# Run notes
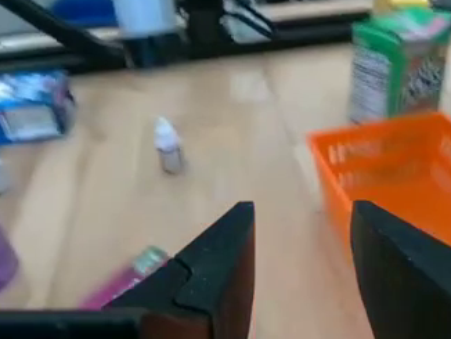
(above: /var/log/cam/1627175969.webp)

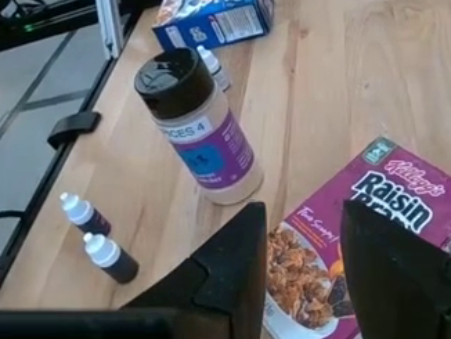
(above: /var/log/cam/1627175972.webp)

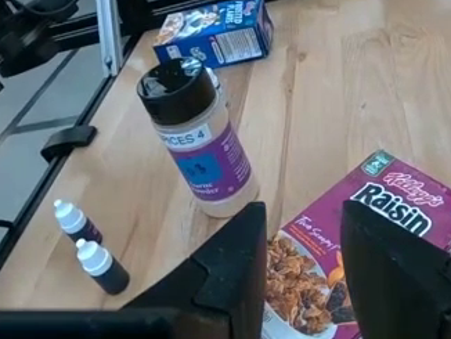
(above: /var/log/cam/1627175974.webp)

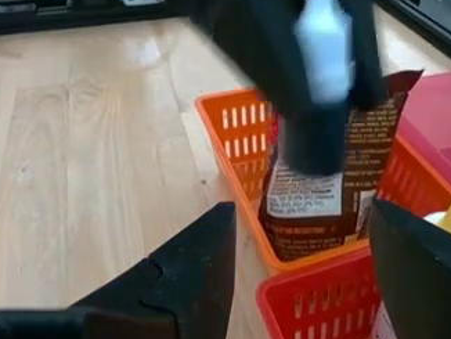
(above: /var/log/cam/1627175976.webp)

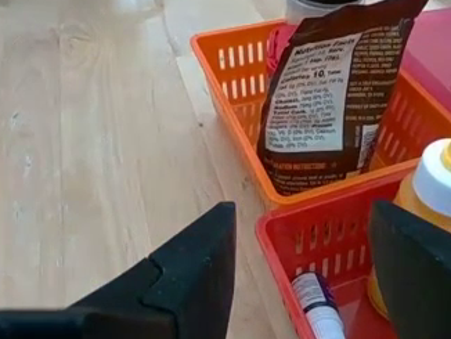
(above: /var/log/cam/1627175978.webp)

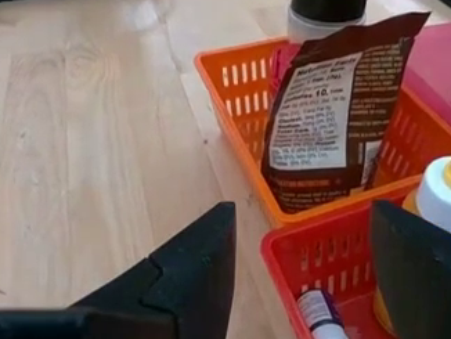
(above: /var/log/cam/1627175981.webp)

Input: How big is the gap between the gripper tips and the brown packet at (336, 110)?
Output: Estimated at 116 mm.
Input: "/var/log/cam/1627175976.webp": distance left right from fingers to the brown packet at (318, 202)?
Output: Probably 21 mm right.
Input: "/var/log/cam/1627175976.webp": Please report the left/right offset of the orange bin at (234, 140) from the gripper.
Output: Should be 28 mm left.
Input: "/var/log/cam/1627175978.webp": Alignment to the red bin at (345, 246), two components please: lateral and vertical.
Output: Shift 32 mm right and 68 mm down.
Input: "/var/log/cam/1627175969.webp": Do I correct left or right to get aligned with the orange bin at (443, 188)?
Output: The orange bin at (443, 188)? right.
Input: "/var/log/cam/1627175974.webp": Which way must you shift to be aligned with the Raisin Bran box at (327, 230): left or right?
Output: Pretty sure it's right.
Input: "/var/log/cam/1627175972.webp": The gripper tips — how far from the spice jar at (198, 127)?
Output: About 174 mm from the spice jar at (198, 127).
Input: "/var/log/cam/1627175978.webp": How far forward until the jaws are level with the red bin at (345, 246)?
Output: Around 89 mm forward.
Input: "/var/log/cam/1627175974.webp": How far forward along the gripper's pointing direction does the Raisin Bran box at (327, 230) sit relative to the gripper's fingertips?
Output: Approx. 110 mm.
